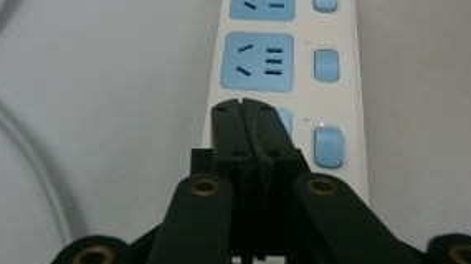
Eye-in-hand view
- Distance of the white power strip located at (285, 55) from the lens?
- 18.0 centimeters
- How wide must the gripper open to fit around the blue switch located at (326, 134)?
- 1.2 centimeters
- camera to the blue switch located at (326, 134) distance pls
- 16.0 centimeters
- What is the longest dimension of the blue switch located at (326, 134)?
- 1.8 centimeters
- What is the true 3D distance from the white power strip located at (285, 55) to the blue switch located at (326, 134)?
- 4.5 centimeters
